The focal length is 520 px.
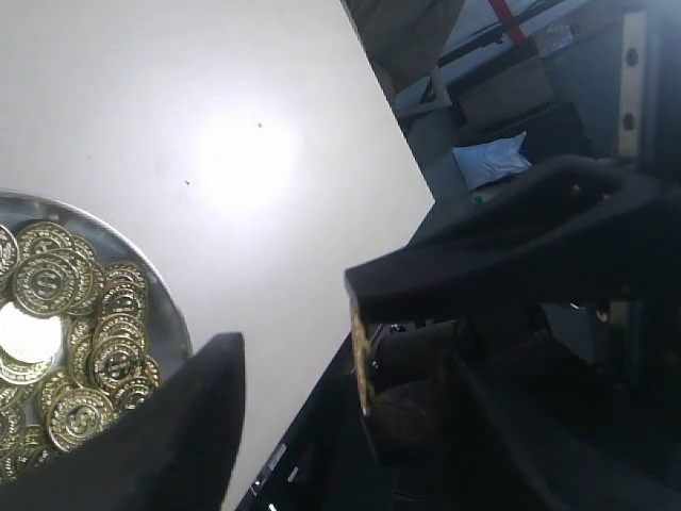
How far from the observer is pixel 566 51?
3.01 metres

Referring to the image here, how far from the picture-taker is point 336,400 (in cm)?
45.7

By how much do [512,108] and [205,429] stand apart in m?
3.42

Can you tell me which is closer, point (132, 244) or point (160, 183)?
point (132, 244)

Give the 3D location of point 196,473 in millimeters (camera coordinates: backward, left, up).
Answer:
(-83, 22, -38)

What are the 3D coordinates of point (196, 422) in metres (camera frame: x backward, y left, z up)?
(-0.082, 0.022, -0.030)

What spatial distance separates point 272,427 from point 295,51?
0.44 meters

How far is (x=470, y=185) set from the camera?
3.31 m

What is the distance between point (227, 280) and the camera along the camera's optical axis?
1.351 feet

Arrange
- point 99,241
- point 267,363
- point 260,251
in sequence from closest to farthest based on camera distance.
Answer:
point 99,241 < point 267,363 < point 260,251

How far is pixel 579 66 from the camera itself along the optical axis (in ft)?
9.79

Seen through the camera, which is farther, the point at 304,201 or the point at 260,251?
the point at 304,201

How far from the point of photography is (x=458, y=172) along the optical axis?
10.712 ft

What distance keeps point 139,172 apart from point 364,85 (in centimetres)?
48.7

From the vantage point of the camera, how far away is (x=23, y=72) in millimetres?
328

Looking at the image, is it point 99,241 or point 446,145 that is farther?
point 446,145

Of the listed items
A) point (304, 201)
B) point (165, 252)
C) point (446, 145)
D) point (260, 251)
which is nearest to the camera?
point (165, 252)

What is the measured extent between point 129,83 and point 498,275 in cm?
36.2

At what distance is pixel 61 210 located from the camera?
30.5cm

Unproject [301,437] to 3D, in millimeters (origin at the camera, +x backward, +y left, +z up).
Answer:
(-429, 30, -167)

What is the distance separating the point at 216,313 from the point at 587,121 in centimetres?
309.0

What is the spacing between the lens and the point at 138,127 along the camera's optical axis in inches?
15.39

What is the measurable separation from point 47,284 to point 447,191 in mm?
2827
